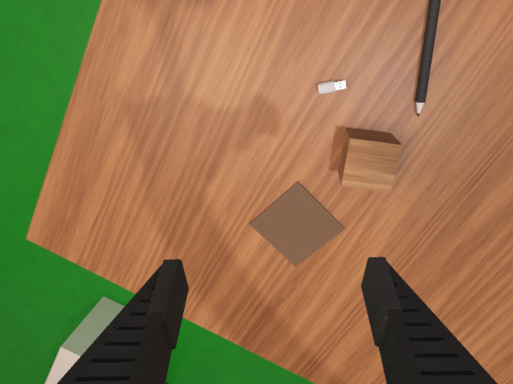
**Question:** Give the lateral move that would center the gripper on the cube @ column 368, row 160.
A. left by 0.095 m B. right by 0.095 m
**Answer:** B

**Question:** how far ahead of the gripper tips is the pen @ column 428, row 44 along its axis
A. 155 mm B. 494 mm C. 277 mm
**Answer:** C

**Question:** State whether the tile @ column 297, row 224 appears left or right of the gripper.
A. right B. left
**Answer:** A

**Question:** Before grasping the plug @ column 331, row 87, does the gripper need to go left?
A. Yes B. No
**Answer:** B

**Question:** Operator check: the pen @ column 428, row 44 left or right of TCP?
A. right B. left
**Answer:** A

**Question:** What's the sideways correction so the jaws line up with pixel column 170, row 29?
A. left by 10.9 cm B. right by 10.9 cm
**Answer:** A

